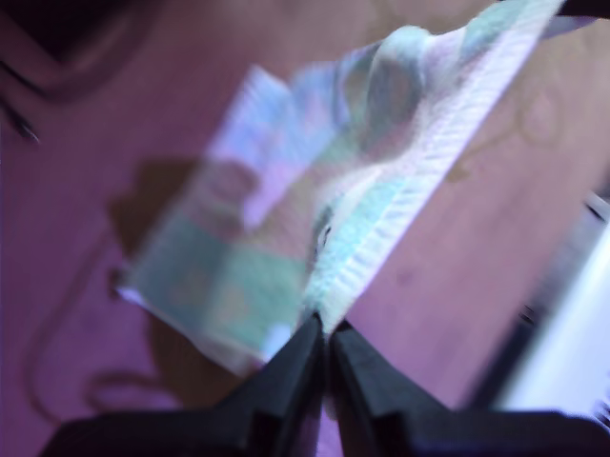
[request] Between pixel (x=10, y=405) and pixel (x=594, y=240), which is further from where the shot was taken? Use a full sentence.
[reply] In terms of distance to the camera, between pixel (x=594, y=240) and pixel (x=10, y=405) the larger belongs to pixel (x=594, y=240).
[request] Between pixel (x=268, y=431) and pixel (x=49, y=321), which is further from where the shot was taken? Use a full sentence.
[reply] In terms of distance to the camera, between pixel (x=49, y=321) and pixel (x=268, y=431) the larger belongs to pixel (x=49, y=321).
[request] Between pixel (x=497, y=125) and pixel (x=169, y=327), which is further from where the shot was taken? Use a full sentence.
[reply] In terms of distance to the camera, between pixel (x=169, y=327) and pixel (x=497, y=125) the larger belongs to pixel (x=497, y=125).
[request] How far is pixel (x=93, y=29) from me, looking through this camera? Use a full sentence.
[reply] Looking through the camera, pixel (x=93, y=29) is about 398 mm away.
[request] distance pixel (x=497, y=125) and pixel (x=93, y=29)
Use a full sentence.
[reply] distance from pixel (x=497, y=125) to pixel (x=93, y=29) is roughly 387 mm
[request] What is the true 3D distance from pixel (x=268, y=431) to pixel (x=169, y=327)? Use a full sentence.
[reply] The straight-line distance between pixel (x=268, y=431) and pixel (x=169, y=327) is 316 mm.
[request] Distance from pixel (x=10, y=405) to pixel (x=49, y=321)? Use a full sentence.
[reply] Pixel (x=10, y=405) lies at a distance from pixel (x=49, y=321) of about 69 mm.
